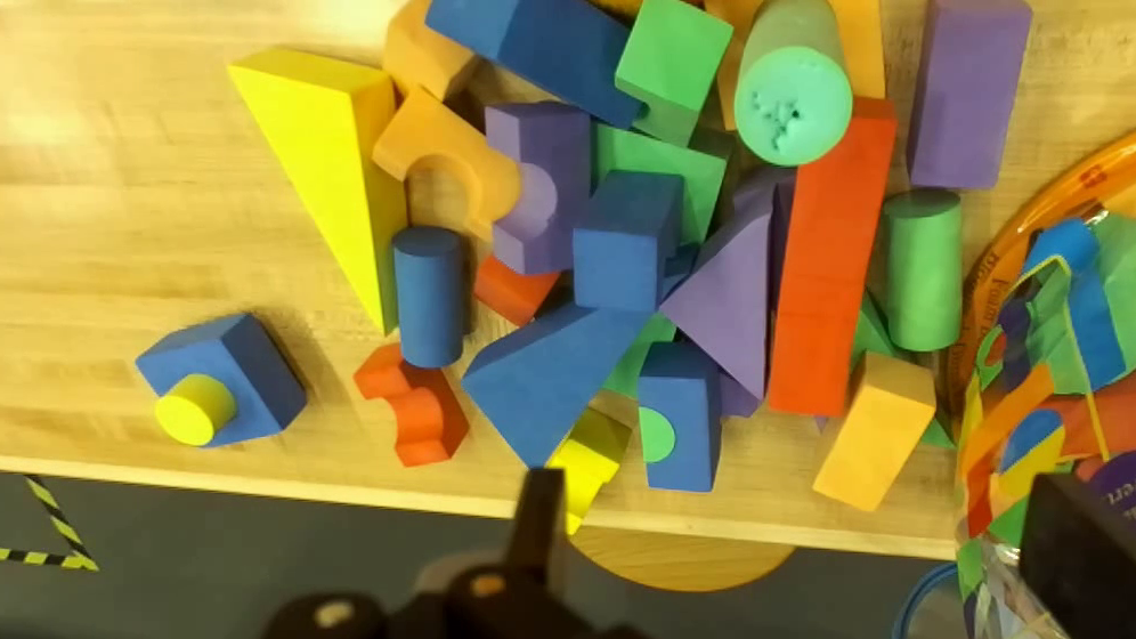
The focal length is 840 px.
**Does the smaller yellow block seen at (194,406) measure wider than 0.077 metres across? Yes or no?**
No

